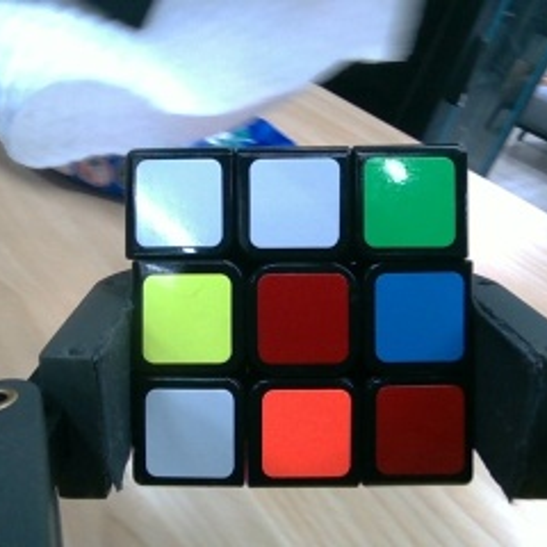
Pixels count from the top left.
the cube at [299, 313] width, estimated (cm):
6
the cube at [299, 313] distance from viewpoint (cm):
8
